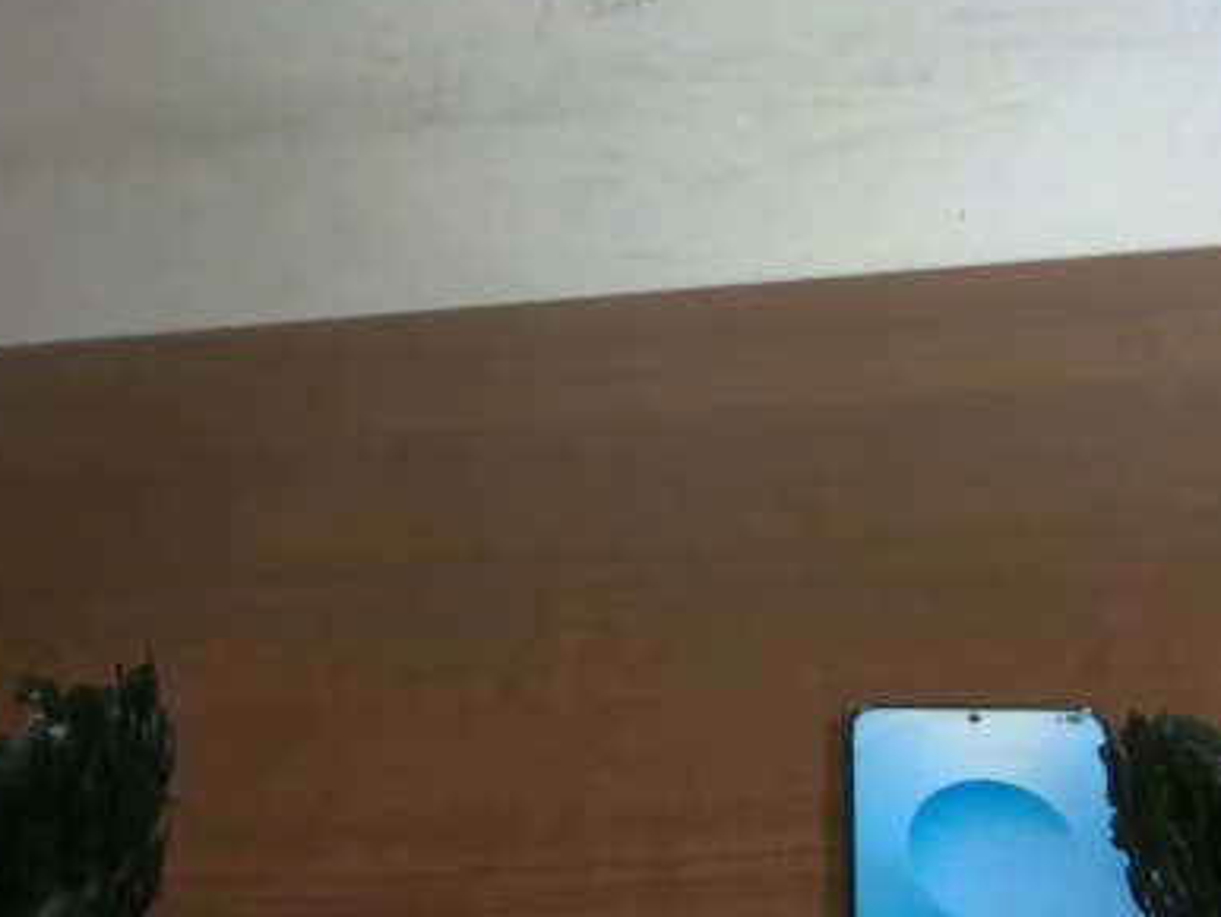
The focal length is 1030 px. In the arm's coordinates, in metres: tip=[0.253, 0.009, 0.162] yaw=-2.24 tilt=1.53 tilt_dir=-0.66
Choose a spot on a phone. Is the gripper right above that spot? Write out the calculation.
Phone: pixel (994, 842)
Where the gripper would land: below the image
Offset right in the image ≈ 0.070 m
Offset up in the image ≈ 0.119 m
Image right, in the arm's axes = (cos(yaw), sin(yaw)) = (cos(-2.24), sin(-2.24)) = (-0.620, -0.784)
Image up, in the arm's axes = (-sin(yaw), cos(yaw)) = (0.784, -0.620)
Move = offset right × image right + offset up × image up = 0.070 × (-0.620, -0.784) + 0.119 × (0.784, -0.620) = (0.050, -0.129) m
New position = tip + move = (0.253, 0.009) + (0.050, -0.129) = (0.303, -0.120) m
Distance to move = √(0.050² + (-0.129)²) = 0.138 m
Lined up (within 0.02 m)? 0.138 ≥ 0.02, so no
